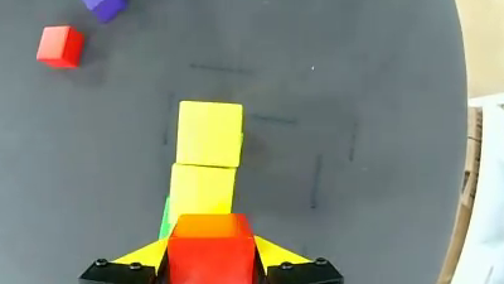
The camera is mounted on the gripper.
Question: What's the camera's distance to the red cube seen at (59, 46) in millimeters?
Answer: 183 millimeters.

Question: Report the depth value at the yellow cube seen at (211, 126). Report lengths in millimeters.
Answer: 127 millimeters.

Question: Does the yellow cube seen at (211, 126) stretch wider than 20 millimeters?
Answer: Yes.

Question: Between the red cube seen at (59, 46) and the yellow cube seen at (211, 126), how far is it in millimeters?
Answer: 159 millimeters.

